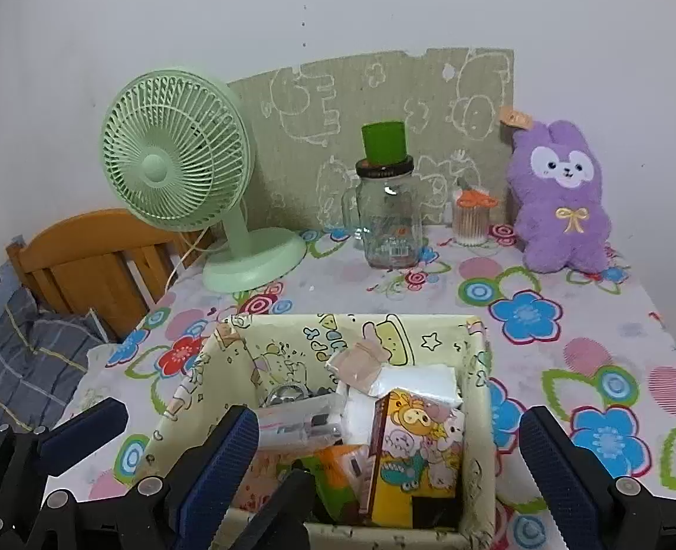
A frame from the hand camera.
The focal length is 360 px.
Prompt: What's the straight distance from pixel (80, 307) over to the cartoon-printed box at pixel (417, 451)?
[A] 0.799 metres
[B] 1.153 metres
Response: B

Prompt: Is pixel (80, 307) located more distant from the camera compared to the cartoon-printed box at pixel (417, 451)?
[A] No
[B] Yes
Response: B

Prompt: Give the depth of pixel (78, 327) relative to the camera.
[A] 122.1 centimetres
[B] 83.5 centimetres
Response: B

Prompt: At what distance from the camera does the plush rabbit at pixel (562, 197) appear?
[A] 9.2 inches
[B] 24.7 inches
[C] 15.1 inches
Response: C

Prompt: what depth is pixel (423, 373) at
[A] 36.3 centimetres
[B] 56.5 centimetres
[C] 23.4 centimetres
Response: C

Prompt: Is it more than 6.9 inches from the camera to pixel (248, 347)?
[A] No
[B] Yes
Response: B

